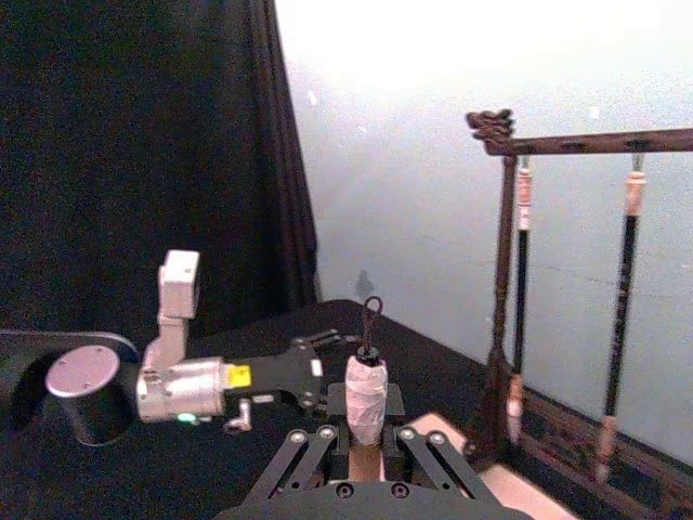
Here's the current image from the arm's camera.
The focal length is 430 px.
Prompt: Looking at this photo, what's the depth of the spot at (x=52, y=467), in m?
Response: About 0.538 m.

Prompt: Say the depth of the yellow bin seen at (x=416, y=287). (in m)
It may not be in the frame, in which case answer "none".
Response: none

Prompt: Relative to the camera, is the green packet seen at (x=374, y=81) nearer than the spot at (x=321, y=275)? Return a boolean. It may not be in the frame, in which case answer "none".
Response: none

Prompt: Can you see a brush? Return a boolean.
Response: True

